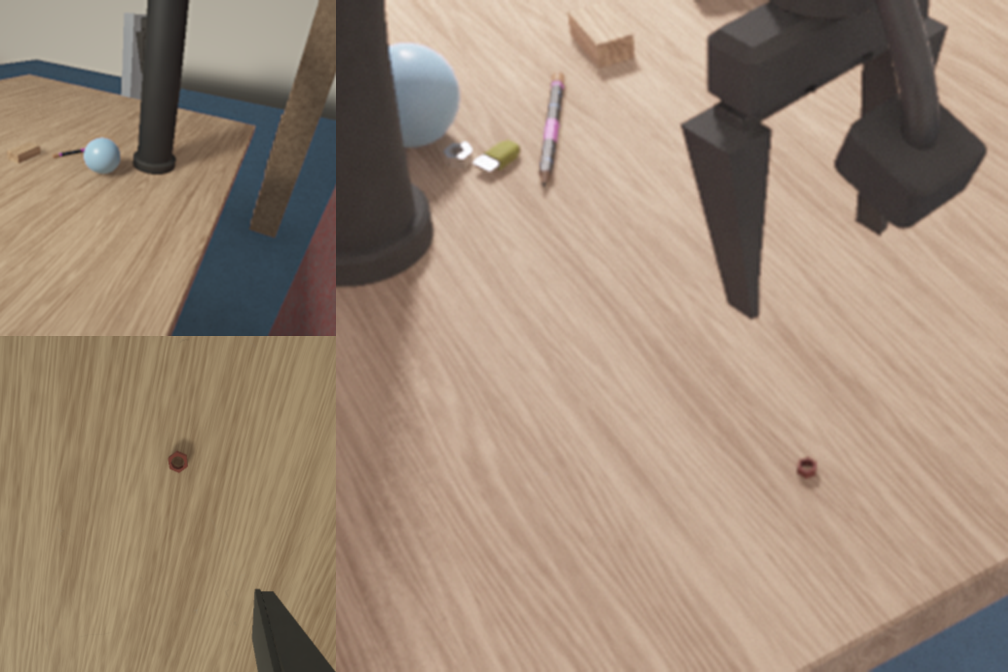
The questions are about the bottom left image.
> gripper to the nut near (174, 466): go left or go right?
right
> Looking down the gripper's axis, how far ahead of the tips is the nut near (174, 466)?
114 millimetres
